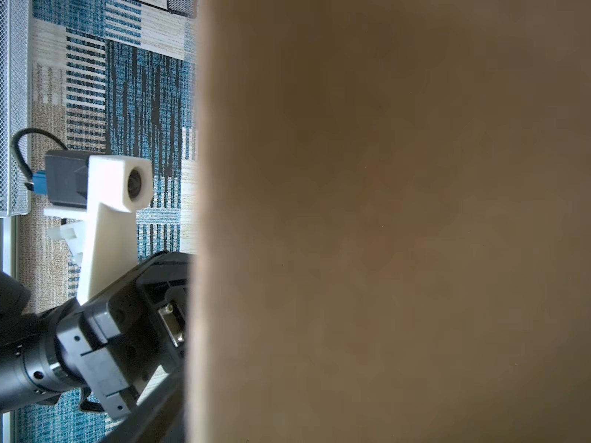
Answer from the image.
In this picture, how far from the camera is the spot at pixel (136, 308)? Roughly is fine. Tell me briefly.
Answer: Close to 159 millimeters.
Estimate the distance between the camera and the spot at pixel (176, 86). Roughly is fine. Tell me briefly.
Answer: Somewhere near 581 millimeters.
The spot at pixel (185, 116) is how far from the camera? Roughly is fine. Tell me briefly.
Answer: 594 millimeters, roughly.
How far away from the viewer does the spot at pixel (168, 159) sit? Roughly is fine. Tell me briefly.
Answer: 588 millimeters, roughly.
